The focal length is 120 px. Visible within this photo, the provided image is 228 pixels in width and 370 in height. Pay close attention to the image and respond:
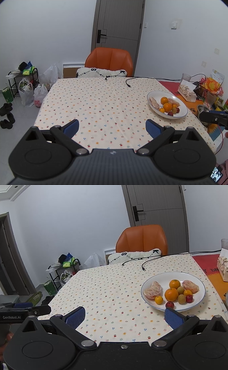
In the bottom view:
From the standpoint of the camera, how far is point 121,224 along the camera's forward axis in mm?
1747

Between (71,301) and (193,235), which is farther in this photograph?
(193,235)

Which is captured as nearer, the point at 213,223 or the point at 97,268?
the point at 97,268

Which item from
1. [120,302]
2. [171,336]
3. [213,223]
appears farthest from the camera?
[213,223]

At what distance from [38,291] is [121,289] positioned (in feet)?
9.109

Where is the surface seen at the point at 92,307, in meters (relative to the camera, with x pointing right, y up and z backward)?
(-0.077, -0.106, -0.436)

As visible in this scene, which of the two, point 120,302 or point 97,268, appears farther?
point 97,268

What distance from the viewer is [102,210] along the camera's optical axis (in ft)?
5.508

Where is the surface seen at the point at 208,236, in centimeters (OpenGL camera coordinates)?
(100.2, 45.2, -99.1)

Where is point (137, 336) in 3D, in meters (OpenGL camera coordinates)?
(0.056, -0.148, -0.279)

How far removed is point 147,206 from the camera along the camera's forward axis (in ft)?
5.030

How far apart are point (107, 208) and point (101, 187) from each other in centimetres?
36.0

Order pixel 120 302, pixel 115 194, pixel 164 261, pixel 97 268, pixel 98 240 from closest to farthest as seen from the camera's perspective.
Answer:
pixel 120 302 → pixel 164 261 → pixel 97 268 → pixel 115 194 → pixel 98 240

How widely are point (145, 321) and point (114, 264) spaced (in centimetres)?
48.2

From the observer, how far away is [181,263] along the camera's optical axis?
1.795ft

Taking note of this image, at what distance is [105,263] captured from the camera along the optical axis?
1.989 meters

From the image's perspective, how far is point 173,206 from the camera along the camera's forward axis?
4.717ft

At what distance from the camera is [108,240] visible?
190.3 cm

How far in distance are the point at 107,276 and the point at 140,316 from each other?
330 mm

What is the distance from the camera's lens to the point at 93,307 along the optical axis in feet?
1.412

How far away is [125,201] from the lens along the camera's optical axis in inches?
61.46

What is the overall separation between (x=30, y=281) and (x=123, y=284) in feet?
9.083

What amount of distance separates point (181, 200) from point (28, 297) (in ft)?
11.747
